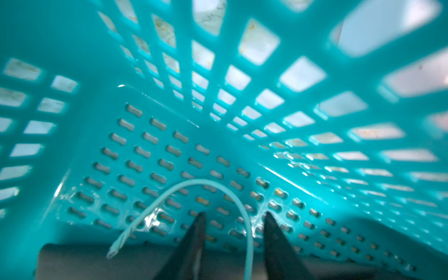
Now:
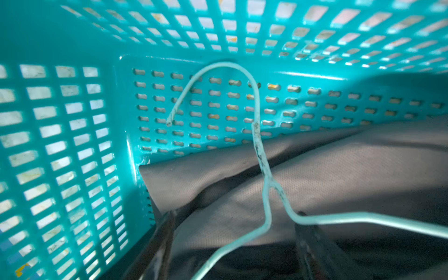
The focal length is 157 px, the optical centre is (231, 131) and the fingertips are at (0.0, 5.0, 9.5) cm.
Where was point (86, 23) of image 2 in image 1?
[111, 40]
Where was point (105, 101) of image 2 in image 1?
[56, 128]
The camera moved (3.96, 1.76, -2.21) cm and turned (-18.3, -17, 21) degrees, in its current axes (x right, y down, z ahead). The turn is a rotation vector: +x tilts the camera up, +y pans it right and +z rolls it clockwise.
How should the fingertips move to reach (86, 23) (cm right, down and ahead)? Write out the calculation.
In image 1: (111, 40)
Lens distortion: small, but non-square pixels can throw off triangulation
Depth ~ 9.2 cm
Right of the camera ~ -8.6 cm
Down from the camera ~ -6.0 cm
Offset = (right, down, depth) - fingertips = (-8.6, -6.0, 9.2) - (0.0, 5.0, 9.5) = (-8.6, -11.0, -0.3) cm
Between the fingers? no
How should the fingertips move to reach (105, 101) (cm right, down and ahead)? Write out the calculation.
In image 1: (56, 128)
Lens distortion: small
With the camera's turn undone = (56, 128) rotated by (18.3, 17, -21) degrees = (136, 126)
Shift in x = 136 - 105 = 31 px
Pixels from centre = 136 - 231 = -95 px
Depth = (focal length * move right - pixels from centre * move ahead) / shift = (157 * 3.96 - (-95) * (-2.21)) / 31 = (621.72 - 209.95) / 31 = 411.77 / 31 = 13.3 cm
Right of the camera = (x - centre x) * depth / focal length = (105 - 231) * 13.3 / 157 = -10.7 cm
Down from the camera = (y - centre y) * depth / focal length = (101 - 131) * 13.3 / 157 = -2.5 cm
Offset = (right, down, depth) - fingertips = (-10.7, -2.5, 13.3) - (0.0, 5.0, 9.5) = (-10.7, -7.5, 3.8) cm
Between the fingers? no
